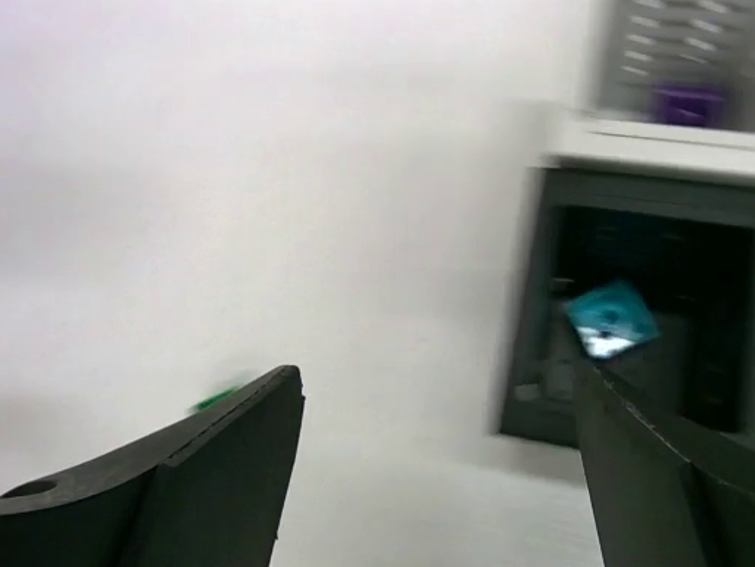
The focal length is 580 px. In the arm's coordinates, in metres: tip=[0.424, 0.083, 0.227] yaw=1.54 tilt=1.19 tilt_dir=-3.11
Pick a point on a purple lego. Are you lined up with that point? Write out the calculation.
Purple lego: at (685, 105)
Going straight down, the gripper lands at: (506, 435)
Gap right in the image ≈ 0.103 m
Gap up in the image ≈ 0.156 m
Image right, in the arm's axes = (cos(yaw), sin(yaw)) = (cos(1.54), sin(1.54)) = (0.031, 1.000)
Image up, in the arm's axes = (-sin(yaw), cos(yaw)) = (-1.000, 0.031)
Move = gap right × image right + gap up × image up = 0.103 × (0.031, 1.000) + 0.156 × (-1.000, 0.031) = (-0.153, 0.108) m
Goal = tip + move = (0.424, 0.083) + (-0.153, 0.108) = (0.271, 0.191) m
Length of the move = √((-0.153)² + 0.108²) = 0.187 m
Lined up (within 0.02 m)? 0.187 ≥ 0.02, so no
